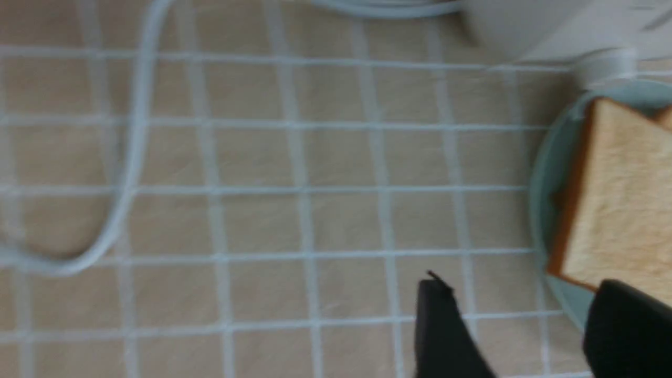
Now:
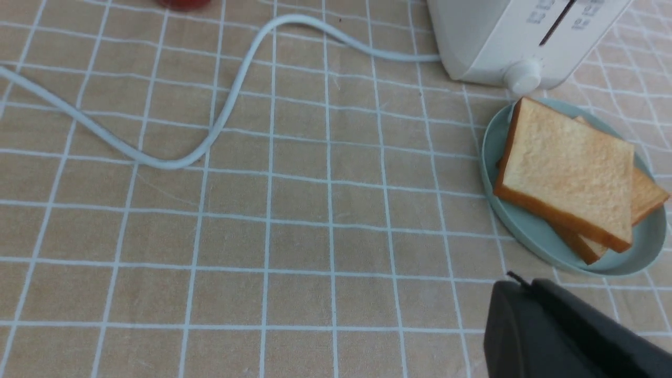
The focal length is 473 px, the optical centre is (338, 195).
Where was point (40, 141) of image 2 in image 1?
out of view
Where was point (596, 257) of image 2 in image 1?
hidden
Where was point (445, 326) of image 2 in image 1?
out of view
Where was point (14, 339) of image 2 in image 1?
out of view
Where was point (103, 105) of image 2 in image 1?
out of view
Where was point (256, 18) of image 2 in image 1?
out of view
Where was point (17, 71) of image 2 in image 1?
out of view
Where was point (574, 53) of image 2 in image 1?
out of view
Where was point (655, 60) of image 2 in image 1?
out of view
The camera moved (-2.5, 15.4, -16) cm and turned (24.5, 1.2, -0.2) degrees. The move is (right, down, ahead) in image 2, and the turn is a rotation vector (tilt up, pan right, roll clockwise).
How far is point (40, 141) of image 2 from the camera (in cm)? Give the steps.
Match in image 1: out of view, so can't triangulate
Depth: about 34.6 cm
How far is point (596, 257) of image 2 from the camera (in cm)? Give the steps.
Match in image 1: hidden, so can't triangulate
Depth: about 38.8 cm
